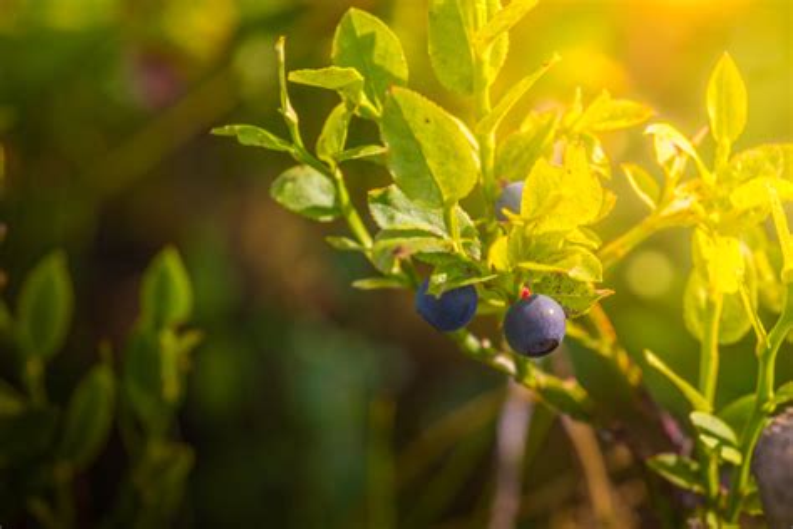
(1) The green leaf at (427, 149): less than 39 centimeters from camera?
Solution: yes
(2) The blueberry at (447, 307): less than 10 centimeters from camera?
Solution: no
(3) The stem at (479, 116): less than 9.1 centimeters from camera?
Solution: no
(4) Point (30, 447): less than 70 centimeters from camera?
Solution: yes
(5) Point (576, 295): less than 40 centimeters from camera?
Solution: yes
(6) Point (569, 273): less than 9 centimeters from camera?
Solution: no
